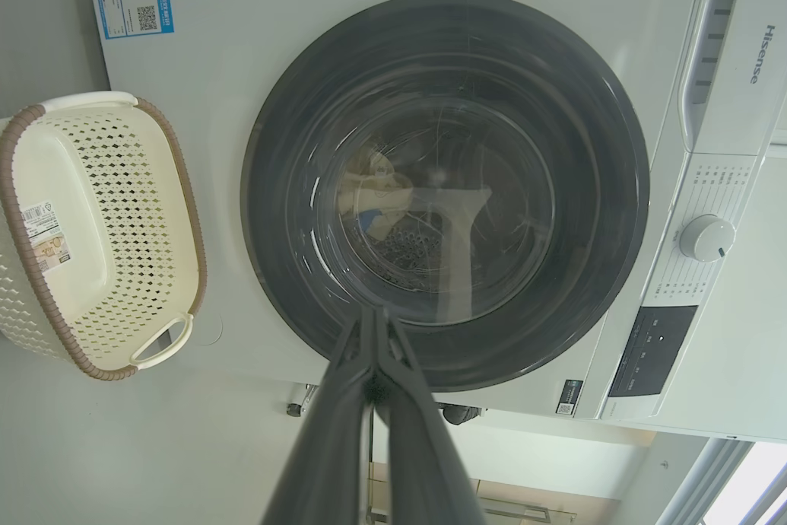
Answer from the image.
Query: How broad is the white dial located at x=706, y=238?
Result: 5.5 centimetres
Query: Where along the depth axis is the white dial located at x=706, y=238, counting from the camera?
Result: 40.3 centimetres
